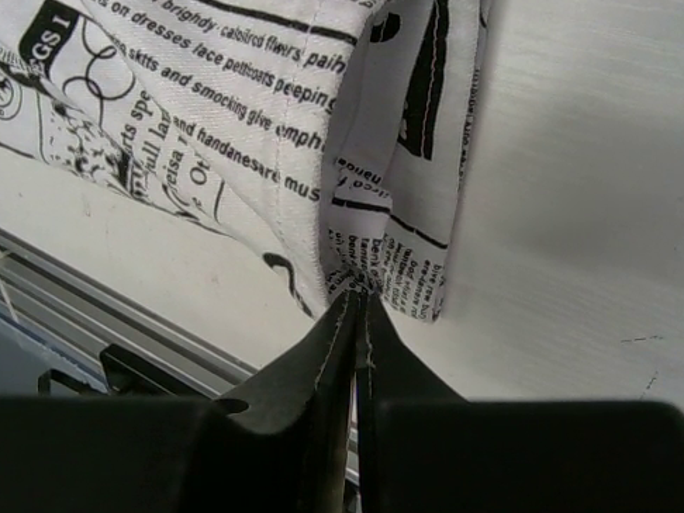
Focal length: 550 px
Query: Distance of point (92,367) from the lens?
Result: About 43.2 centimetres from the camera.
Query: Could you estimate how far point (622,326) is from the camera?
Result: Estimated at 16.3 centimetres.
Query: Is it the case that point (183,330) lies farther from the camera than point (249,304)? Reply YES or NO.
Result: YES.
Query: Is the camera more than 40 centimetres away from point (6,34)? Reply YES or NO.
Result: NO.
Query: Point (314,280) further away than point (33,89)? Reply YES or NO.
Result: NO.
